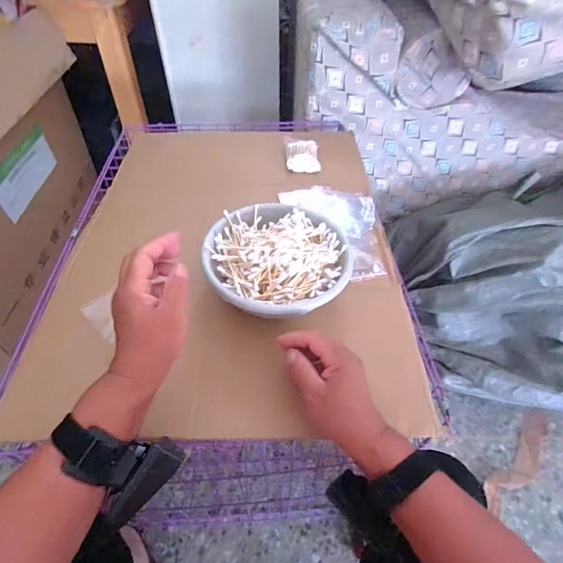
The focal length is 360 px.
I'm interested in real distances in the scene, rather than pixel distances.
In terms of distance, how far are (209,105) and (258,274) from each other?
0.821 metres

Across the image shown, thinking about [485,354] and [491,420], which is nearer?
[485,354]

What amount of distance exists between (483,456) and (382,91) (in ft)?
3.079

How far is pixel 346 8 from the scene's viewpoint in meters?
0.726

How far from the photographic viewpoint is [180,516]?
0.821 meters

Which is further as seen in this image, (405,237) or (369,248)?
(405,237)

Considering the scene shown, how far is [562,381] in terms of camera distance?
0.830 m

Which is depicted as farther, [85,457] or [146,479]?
[146,479]

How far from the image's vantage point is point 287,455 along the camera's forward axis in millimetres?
917

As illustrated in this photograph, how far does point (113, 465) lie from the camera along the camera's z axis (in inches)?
11.43

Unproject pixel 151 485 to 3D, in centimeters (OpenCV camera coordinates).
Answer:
(-11.1, 17.5, 31.2)

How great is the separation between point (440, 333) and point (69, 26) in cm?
130.2

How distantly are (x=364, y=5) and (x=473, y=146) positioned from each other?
0.418 metres

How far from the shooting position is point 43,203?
1000mm

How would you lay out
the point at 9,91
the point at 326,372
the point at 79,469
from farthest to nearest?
the point at 9,91 > the point at 326,372 > the point at 79,469

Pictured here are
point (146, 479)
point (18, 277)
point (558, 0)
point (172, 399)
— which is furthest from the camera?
point (18, 277)

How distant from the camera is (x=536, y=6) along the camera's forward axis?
22.48 inches

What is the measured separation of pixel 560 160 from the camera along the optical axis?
94.4cm

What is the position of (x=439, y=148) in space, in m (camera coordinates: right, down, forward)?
(0.390, -0.330, 0.902)

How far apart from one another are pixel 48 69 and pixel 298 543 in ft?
4.326

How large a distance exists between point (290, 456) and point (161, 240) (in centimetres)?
74.9

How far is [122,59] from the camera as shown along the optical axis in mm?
1104

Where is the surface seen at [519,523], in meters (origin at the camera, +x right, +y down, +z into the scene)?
(0.565, 0.574, 0.864)
